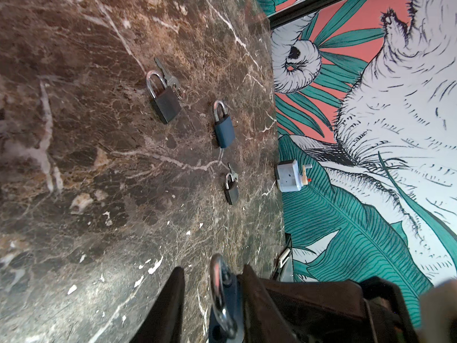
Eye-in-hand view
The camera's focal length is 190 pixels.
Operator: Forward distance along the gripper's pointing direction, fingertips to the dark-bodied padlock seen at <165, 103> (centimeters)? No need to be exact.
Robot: Approximately 16 cm.
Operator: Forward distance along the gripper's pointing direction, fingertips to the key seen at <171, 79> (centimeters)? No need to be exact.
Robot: Approximately 19 cm.
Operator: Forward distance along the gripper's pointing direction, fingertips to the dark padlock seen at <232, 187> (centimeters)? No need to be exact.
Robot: Approximately 22 cm.
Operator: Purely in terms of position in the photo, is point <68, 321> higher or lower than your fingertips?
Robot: Lower.
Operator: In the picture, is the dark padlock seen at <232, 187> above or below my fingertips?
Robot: Above.
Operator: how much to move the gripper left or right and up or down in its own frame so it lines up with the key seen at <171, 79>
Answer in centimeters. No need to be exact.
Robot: Left: 4 cm; up: 7 cm.
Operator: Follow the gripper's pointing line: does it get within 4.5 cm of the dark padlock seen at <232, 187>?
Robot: No.
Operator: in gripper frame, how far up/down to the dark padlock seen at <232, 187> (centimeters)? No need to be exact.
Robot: Down: 9 cm.
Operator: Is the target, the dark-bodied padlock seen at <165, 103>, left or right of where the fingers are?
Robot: Left.
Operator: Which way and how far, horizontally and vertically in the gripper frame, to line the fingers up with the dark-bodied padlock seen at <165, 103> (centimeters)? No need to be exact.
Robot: Left: 5 cm; up: 5 cm.
